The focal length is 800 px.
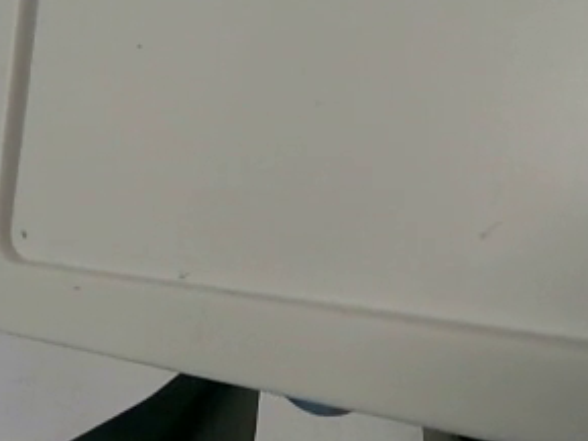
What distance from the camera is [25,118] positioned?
11.3cm

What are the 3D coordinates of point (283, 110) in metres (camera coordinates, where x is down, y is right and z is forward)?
(-0.011, -0.001, 0.085)

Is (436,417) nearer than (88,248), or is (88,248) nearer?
(436,417)

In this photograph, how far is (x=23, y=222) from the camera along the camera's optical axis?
112 millimetres

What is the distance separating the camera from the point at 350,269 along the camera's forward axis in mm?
78

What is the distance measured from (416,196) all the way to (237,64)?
0.028 m

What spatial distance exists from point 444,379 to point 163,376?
0.259 metres

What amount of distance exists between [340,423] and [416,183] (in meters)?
0.205

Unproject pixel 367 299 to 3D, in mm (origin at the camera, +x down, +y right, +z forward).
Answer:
(8, 7, 77)

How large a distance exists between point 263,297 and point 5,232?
4.7cm

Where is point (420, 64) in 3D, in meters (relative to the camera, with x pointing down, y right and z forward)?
(-0.015, 0.012, 0.075)

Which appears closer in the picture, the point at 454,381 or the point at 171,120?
the point at 454,381

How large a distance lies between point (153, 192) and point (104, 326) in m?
0.017

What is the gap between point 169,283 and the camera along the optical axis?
0.303 ft

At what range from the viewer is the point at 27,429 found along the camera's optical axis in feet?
1.200

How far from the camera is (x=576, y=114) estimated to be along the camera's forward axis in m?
0.065

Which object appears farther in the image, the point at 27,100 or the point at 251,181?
the point at 27,100

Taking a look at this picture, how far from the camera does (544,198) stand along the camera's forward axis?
0.066 m

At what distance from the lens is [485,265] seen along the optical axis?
6.9 cm

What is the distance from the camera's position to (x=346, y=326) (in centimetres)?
7.8
